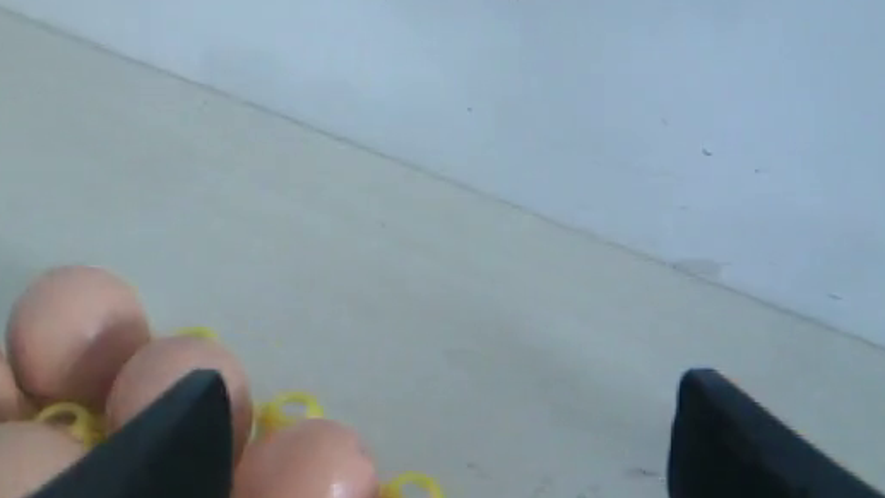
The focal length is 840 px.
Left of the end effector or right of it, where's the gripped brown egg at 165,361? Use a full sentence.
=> The side of the gripper that the gripped brown egg at 165,361 is on is the left.
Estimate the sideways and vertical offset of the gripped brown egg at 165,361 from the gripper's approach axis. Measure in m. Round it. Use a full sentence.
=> To line the gripper up with the gripped brown egg at 165,361 in its own frame, it should move 0.09 meters to the left and 0.06 meters down.
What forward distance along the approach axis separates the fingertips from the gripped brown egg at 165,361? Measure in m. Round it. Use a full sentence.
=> The approach-axis offset between the TCP and the gripped brown egg at 165,361 is 0.13 meters.
